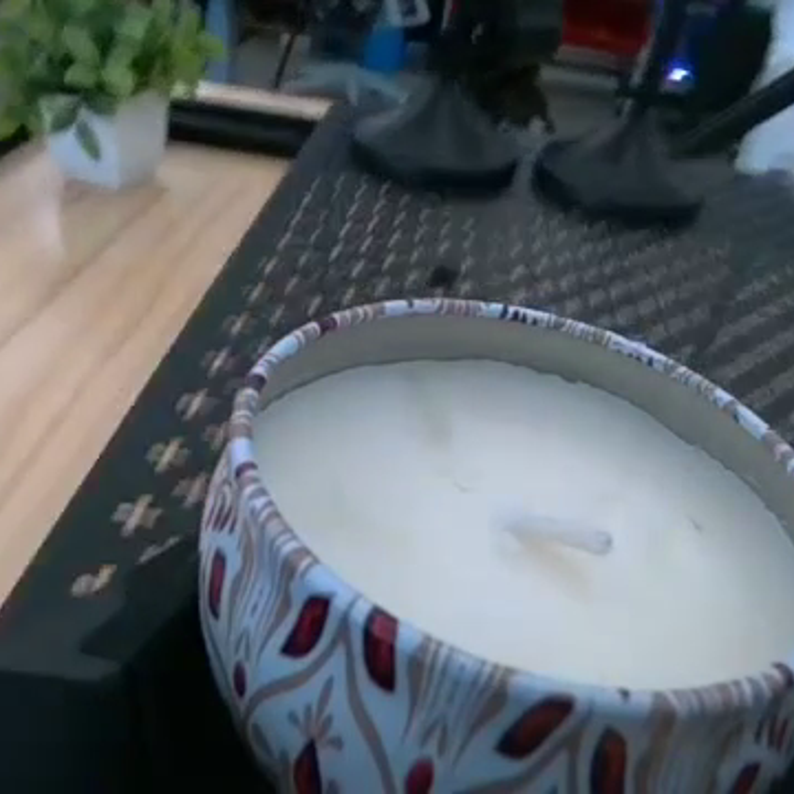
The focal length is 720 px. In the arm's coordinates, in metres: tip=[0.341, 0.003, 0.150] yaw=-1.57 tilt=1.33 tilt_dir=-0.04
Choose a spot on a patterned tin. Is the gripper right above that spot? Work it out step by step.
Patterned tin: pixel (528, 550)
Going straight down, the gripper lands at: (488, 528)
Gap right in the image ≈ -0.001 m
Gap up in the image ≈ -0.023 m
Image right, in the arm's axes = (cos(yaw), sin(yaw)) = (cos(-1.57), sin(-1.57)) = (0.001, -1.000)
Image up, in the arm's axes = (-sin(yaw), cos(yaw)) = (1.000, 0.001)
Move = gap right × image right + gap up × image up = -0.001 × (0.001, -1.000) + (-0.023) × (1.000, 0.001) = (-0.023, 0.001) m
New position = tip + move = (0.341, 0.003) + (-0.023, 0.001) = (0.318, 0.004) m
Length of the move = √((-0.023)² + 0.001²) = 0.023 m
Lined up (within 0.02 m)? 0.023 ≥ 0.02, so no
